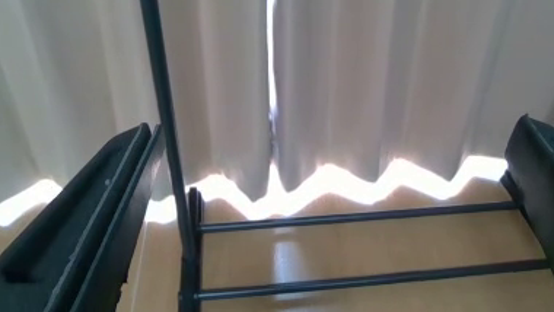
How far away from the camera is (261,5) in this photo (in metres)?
0.798

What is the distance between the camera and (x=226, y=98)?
0.941 meters

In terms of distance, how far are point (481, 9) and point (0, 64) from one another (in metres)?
0.874

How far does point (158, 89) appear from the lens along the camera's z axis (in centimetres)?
69.1

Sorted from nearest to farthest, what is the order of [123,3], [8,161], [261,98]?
[123,3] < [261,98] < [8,161]

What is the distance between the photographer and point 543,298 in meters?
0.874

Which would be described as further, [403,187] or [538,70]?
[403,187]

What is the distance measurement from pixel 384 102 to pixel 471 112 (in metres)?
0.189

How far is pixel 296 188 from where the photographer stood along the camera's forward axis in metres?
1.075

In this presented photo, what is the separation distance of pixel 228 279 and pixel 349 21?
53.1 centimetres

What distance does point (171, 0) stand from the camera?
819mm

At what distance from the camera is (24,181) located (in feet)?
3.548

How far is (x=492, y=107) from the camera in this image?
1.018m

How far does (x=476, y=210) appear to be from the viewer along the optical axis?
1043 mm

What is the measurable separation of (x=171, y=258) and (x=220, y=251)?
0.320ft

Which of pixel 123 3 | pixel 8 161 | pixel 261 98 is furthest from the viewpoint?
pixel 8 161

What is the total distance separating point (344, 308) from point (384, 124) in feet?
1.225

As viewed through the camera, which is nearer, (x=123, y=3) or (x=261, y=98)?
(x=123, y=3)

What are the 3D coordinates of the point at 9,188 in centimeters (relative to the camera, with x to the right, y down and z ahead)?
(-58.2, 7.0, 107.3)

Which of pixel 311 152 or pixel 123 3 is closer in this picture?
pixel 123 3

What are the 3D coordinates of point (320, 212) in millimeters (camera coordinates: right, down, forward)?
(94, 121, 1057)

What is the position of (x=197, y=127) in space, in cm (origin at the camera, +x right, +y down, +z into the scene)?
(-16.3, -6.1, 100.4)

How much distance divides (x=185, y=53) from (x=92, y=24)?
0.163 metres
